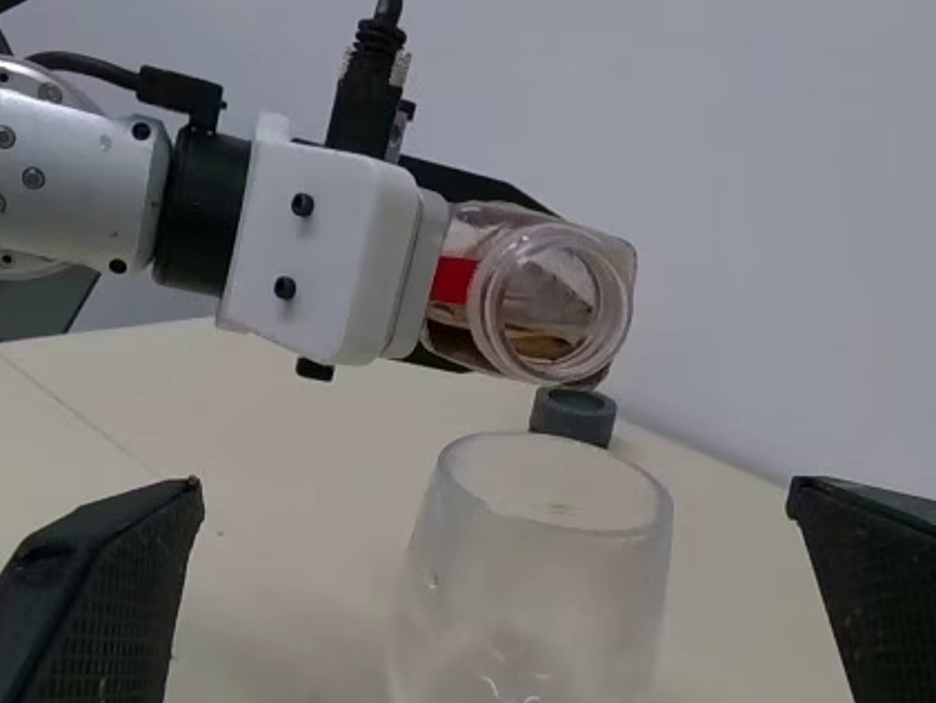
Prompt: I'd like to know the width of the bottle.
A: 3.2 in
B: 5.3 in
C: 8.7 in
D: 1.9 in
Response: D

